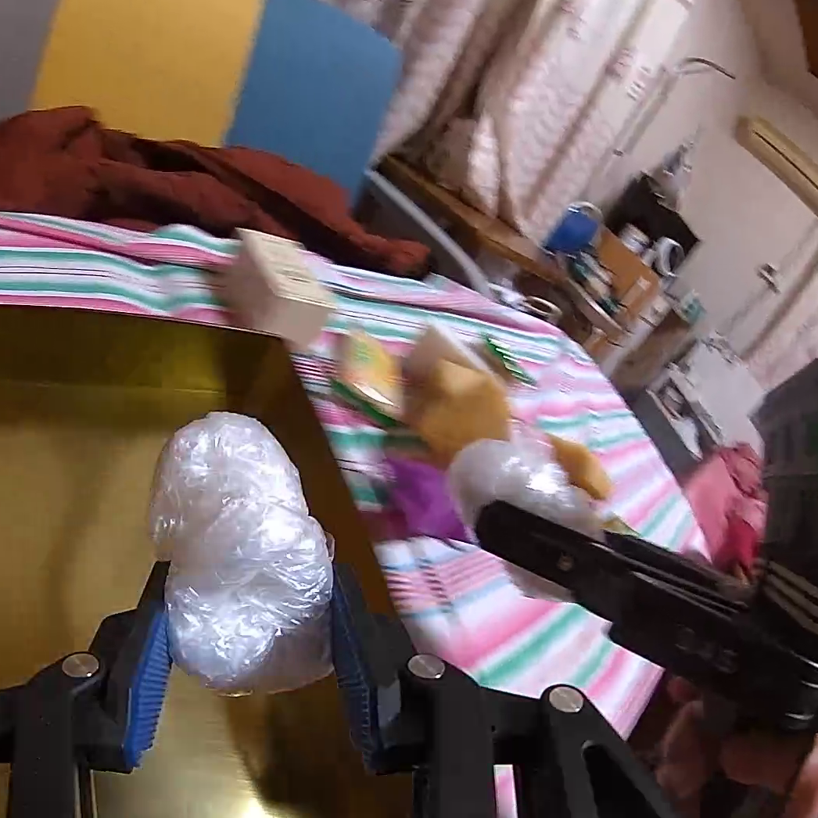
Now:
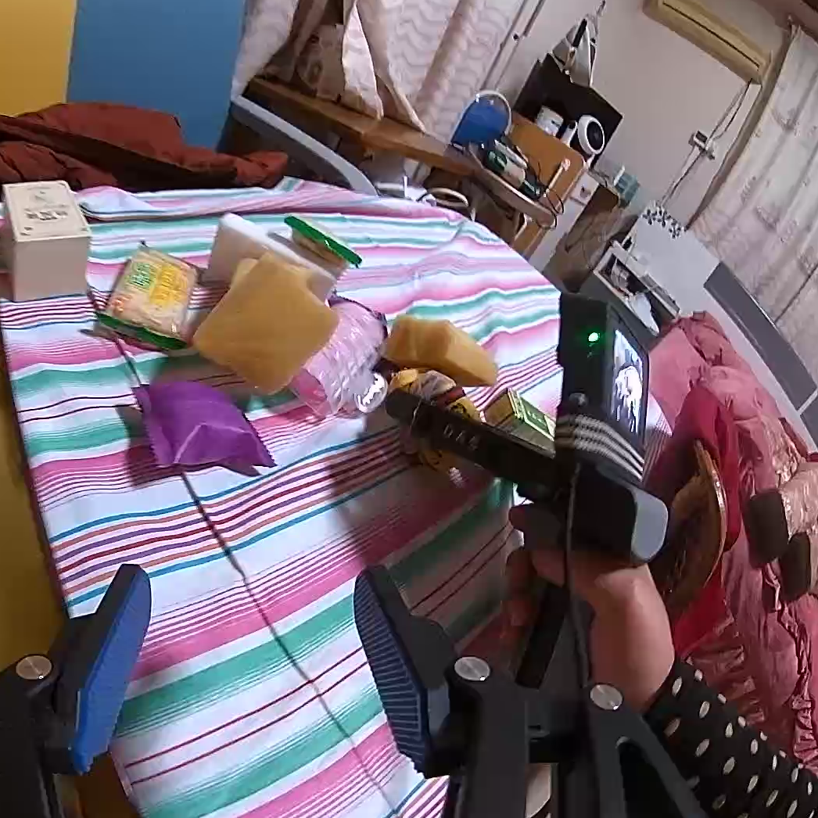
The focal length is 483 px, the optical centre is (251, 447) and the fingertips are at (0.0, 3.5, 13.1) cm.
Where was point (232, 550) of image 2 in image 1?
[456, 608]
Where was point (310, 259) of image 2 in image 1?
[490, 370]
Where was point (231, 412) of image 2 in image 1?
[456, 498]
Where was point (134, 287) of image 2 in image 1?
[359, 363]
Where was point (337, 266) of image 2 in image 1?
[505, 378]
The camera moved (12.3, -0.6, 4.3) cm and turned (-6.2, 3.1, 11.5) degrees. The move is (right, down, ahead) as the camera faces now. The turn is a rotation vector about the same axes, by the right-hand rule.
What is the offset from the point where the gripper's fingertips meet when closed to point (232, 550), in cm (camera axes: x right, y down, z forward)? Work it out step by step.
Same point in image 1: (456, 608)
Lens distortion: too large to triangulate
Depth by eye: about 22.2 cm
Right of the camera = (x - centre x) * depth / focal length = (232 - 251) * 22.2 / 483 = -0.9 cm
Down from the camera = (y - centre y) * depth / focal length = (550 - 447) * 22.2 / 483 = 4.7 cm
From the fingertips = (right, down, depth) - fingertips = (-0.9, 4.7, 22.2) - (0.0, 3.5, 13.1) = (-0.9, 1.2, 9.1) cm
Between the fingers? no
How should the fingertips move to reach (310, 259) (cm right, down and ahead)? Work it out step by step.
Same point in image 1: (490, 370)
Lens distortion: too large to triangulate
Depth by eye: about 32.6 cm
Right of the camera: about 4.2 cm
Down from the camera: about -13.5 cm
From the fingertips = (right, down, depth) - fingertips = (4.2, -13.5, 32.6) - (0.0, 3.5, 13.1) = (4.2, -17.0, 19.5) cm
Between the fingers? no
